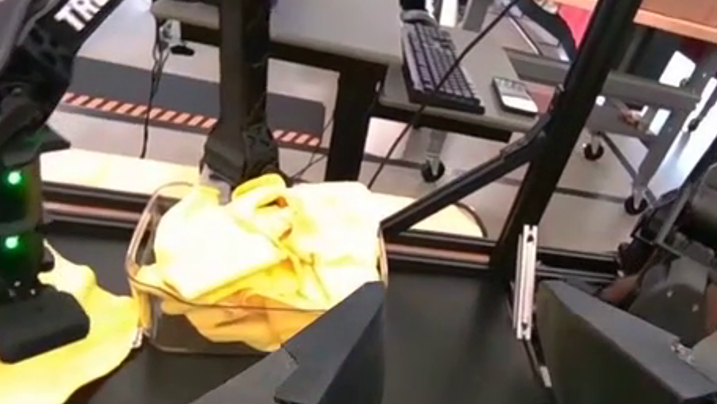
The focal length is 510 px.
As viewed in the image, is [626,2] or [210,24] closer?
[626,2]

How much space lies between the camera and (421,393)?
0.55 metres

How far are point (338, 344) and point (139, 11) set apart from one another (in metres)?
3.79

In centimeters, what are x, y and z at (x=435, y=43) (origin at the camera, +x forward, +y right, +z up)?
(123.6, 18.9, 38.1)

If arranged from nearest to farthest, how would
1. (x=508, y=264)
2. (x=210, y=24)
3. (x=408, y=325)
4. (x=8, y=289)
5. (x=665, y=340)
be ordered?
(x=665, y=340), (x=8, y=289), (x=408, y=325), (x=508, y=264), (x=210, y=24)

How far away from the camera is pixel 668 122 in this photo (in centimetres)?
223.8

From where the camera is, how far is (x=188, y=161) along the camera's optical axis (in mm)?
2196

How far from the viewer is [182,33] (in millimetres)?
974

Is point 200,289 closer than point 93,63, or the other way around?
point 200,289

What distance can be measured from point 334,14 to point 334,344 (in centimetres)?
107.7

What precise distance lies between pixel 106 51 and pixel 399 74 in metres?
2.33

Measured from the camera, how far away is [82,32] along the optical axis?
0.39 m

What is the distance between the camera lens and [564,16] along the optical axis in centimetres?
311.2

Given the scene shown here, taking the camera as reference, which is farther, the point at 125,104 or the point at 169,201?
the point at 125,104

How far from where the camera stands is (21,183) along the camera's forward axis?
400mm

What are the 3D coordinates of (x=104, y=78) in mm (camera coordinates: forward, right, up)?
(2653, -1220, 596)

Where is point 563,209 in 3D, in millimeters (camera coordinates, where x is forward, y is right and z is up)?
(2524, 1055, -36)

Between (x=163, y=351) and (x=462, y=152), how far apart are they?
2202mm

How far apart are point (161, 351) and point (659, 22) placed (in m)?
2.32

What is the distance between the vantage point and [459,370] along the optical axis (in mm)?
585

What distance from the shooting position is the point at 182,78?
2.77 m

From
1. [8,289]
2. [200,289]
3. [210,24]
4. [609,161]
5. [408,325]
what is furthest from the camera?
[609,161]

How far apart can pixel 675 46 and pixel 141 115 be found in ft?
8.50
